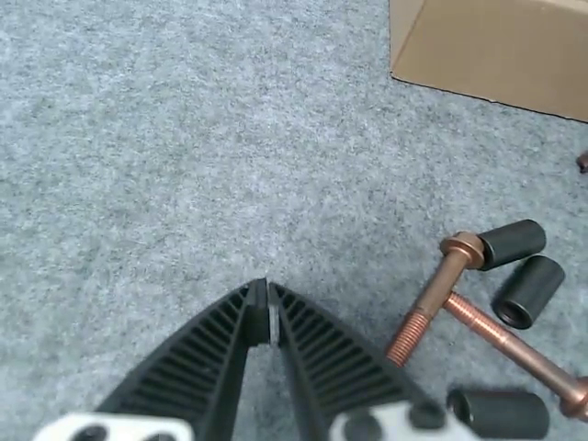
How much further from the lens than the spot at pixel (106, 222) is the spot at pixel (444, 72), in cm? 6.1
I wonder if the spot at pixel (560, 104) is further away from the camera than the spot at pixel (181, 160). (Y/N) Y
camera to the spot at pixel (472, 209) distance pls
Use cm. 22.3
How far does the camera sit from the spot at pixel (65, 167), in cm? 19.4
